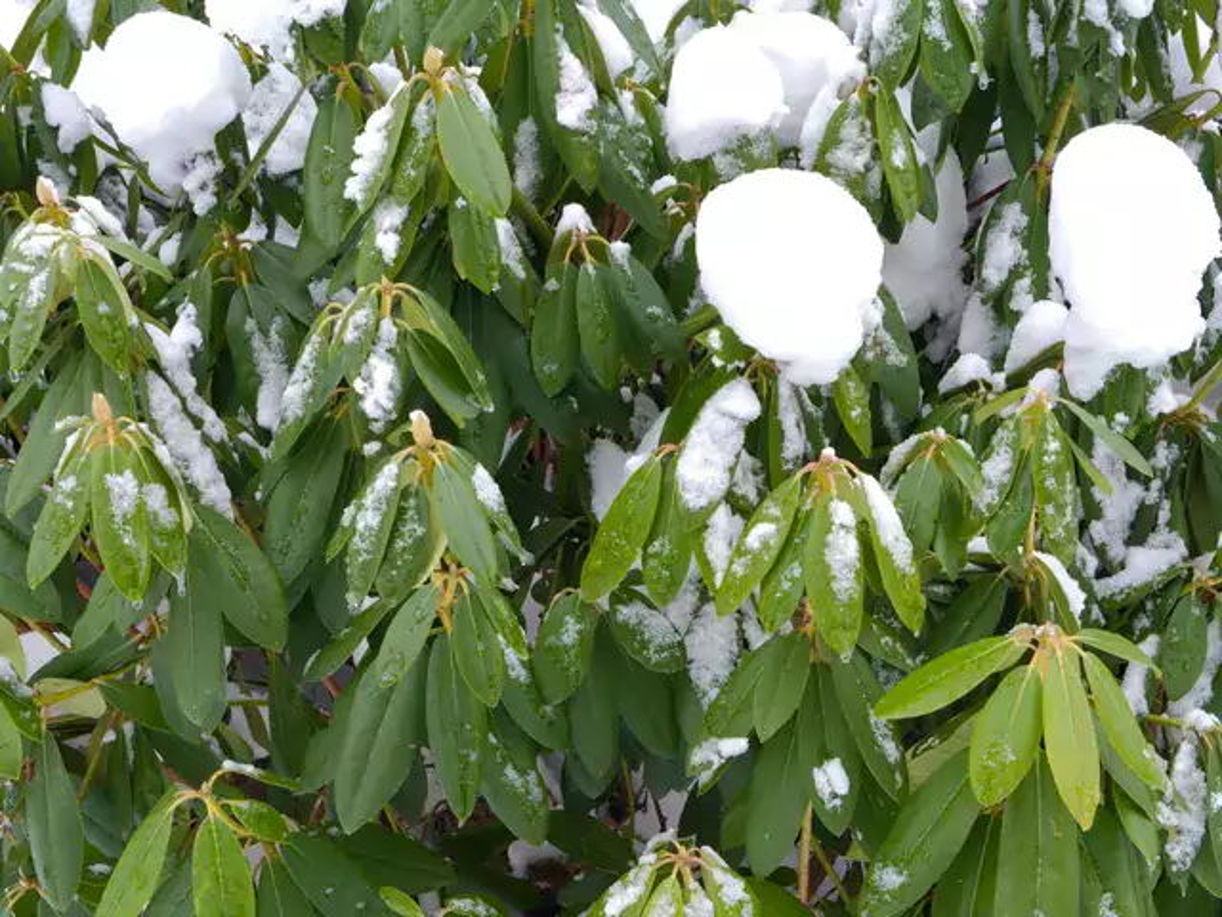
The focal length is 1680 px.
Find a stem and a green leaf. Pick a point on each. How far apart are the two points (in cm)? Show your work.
Stem: pixel (1054, 142), depth ≈ 115.0 cm
Green leaf: pixel (379, 742), depth ≈ 100.1 cm
Offset across the image ≈ 58.5 cm
Depth offset = 115.0 - 100.1 = 14.9 cm
Distance = √(offset across the image² + depth offset²) = √(58.5² + 14.9²) = 60.4 cm
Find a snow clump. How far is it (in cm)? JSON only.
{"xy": [791, 268], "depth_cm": 92.7}
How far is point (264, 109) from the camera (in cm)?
116.6
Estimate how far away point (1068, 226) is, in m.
1.017
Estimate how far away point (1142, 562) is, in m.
1.150
